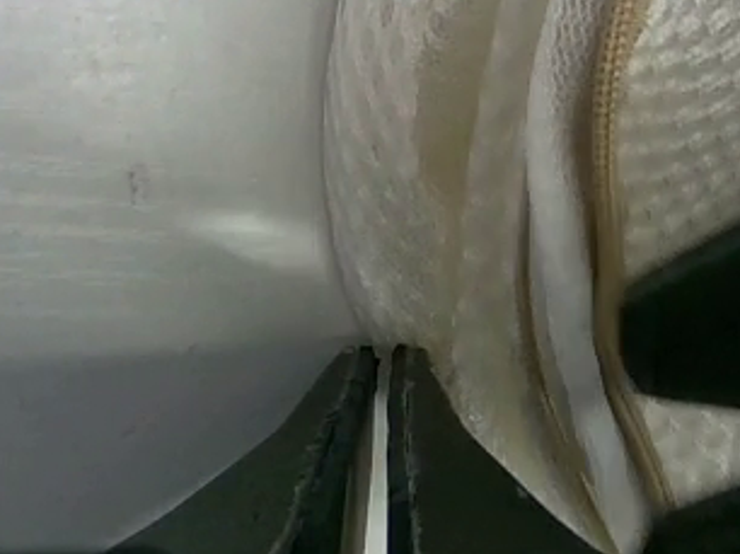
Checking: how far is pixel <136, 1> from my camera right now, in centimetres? 11.6 cm
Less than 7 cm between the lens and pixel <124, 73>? No
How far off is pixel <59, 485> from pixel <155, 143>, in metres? 0.048 m
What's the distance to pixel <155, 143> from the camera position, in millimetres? 124 mm
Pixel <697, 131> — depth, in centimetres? 12.7 cm
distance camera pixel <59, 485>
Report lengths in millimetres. 133 mm
